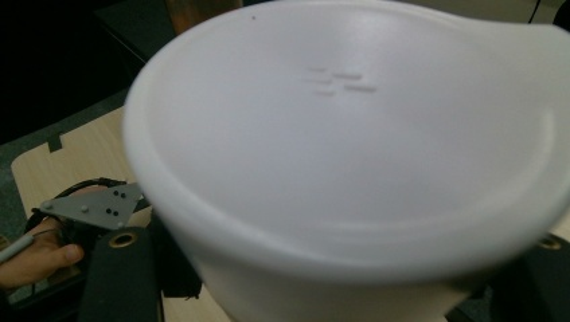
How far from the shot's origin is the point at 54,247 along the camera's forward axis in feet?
1.03

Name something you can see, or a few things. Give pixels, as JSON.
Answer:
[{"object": "white lid", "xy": [350, 134]}]

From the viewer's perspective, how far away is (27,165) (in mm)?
503

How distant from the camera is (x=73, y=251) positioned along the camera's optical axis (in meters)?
0.29

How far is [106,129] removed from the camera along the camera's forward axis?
545 millimetres

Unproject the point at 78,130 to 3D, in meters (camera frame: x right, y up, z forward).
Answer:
(-0.391, 0.057, 0.551)

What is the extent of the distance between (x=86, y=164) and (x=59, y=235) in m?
0.22

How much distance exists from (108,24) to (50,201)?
22.0cm

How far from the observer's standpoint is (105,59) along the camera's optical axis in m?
1.23

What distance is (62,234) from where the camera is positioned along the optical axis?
31.1 cm

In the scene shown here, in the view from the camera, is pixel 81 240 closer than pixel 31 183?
Yes

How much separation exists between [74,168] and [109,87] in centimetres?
98.1

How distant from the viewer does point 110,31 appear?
1.177 feet

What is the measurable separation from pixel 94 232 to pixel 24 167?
322 millimetres

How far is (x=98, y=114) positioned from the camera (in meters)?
1.31

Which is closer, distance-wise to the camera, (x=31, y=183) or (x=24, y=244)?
(x=24, y=244)

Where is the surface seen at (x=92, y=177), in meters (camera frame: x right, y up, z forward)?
(-0.315, -0.028, 0.475)
